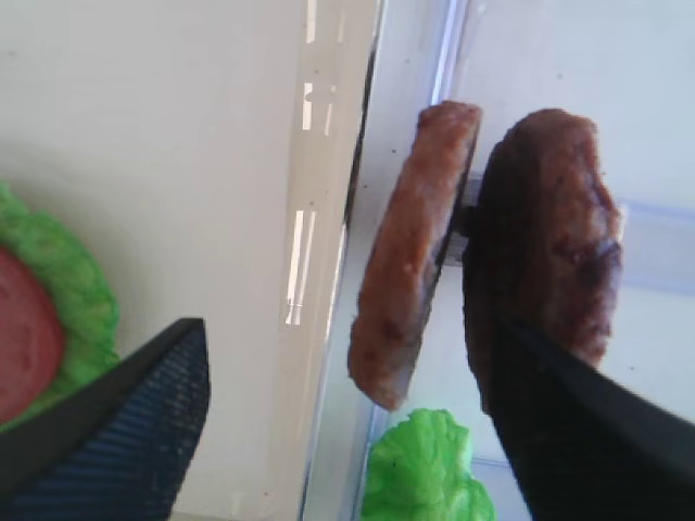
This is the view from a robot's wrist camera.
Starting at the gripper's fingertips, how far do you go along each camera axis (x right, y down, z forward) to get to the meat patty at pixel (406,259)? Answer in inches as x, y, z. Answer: [0.5, -0.8, -0.3]
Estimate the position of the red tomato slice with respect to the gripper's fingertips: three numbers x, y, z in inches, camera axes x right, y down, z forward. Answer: [-4.6, 0.4, 2.9]
